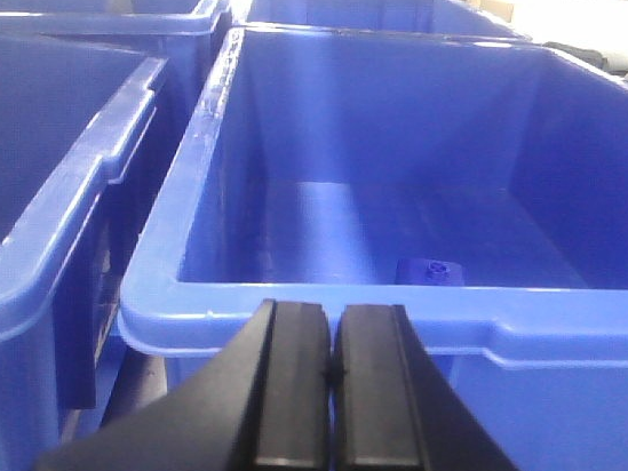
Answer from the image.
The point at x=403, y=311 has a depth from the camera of 116 millimeters.
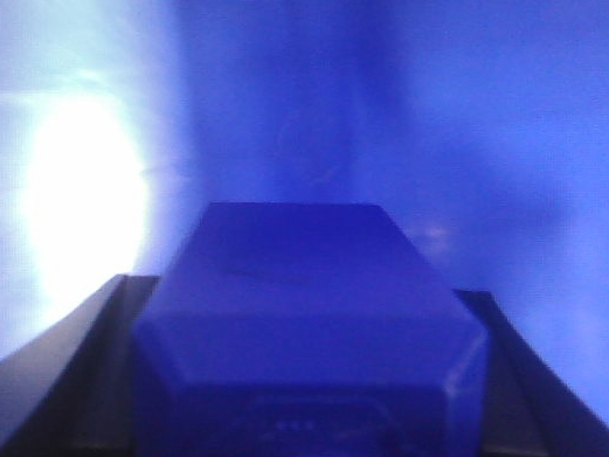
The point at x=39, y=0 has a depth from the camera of 154 millimeters.
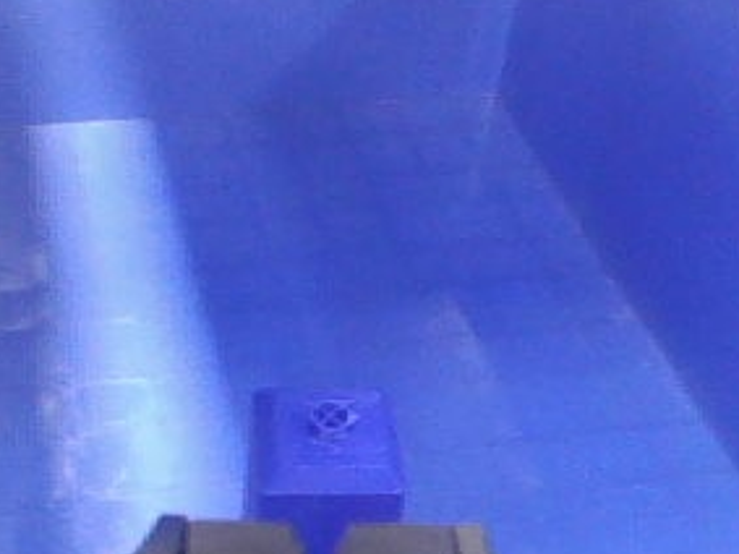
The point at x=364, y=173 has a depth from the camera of 645 millimeters.
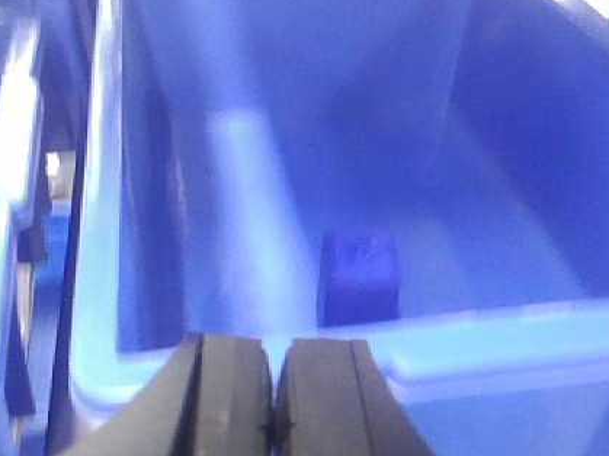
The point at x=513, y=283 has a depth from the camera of 540 millimeters.
